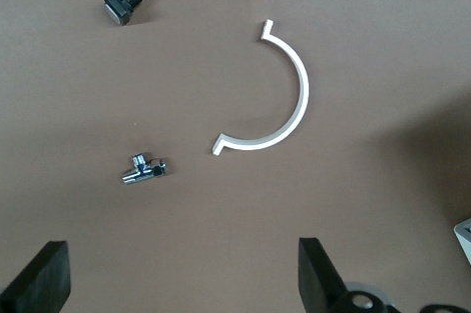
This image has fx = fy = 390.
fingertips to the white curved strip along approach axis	36.0 centimetres
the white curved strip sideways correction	right 2.8 centimetres
